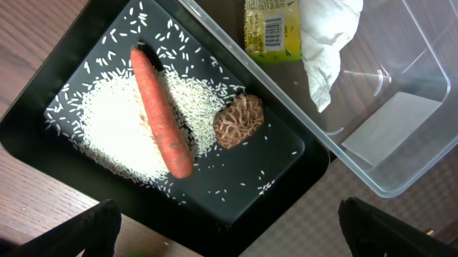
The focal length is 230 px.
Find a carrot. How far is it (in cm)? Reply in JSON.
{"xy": [161, 122], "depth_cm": 22.2}
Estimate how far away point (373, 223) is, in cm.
7.5
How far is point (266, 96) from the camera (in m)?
0.248
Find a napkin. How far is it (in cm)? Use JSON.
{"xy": [325, 36], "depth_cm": 22.5}
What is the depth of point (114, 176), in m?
0.256
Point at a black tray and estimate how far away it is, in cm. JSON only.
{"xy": [287, 164], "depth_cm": 29.6}
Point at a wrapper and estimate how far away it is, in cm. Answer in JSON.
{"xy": [270, 28], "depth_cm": 20.9}
